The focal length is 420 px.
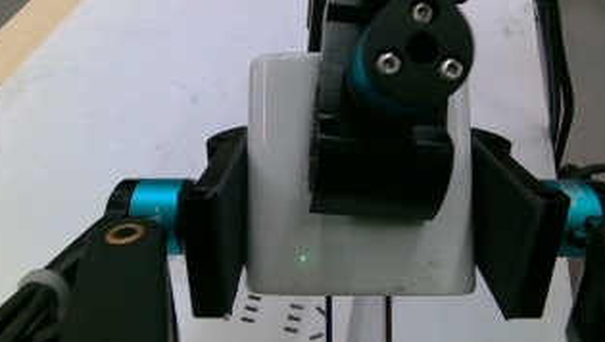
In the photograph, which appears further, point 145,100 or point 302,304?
point 145,100

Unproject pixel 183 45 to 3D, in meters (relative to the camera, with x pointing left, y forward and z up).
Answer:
(0.121, 0.422, 0.128)

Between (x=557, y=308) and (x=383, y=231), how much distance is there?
23.1 cm

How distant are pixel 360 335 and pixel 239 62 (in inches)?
10.58

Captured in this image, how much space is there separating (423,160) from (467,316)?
0.221m

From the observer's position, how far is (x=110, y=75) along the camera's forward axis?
15.95 inches

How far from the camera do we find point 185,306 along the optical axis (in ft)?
0.884

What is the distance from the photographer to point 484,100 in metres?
0.350

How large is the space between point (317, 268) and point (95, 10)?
49.4cm

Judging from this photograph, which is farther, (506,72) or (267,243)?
(506,72)

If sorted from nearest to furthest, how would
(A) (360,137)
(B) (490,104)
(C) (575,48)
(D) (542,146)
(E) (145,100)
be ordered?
(A) (360,137)
(D) (542,146)
(B) (490,104)
(E) (145,100)
(C) (575,48)

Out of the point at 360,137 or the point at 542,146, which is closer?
the point at 360,137

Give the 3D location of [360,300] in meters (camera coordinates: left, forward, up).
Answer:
(-0.037, 0.266, -0.082)

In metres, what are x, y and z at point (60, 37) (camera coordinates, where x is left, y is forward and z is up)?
(0.259, 0.447, 0.143)

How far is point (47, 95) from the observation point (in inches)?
15.65

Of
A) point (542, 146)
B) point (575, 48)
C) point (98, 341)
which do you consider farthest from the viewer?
point (575, 48)

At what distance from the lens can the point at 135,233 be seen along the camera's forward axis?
6.7cm

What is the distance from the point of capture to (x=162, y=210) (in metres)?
0.070

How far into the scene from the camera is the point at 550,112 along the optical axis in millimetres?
322

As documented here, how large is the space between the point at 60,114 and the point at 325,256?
1.236 feet

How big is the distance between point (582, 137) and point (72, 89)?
1.314 m

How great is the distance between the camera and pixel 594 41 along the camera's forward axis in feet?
4.664

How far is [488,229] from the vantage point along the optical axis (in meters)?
0.084
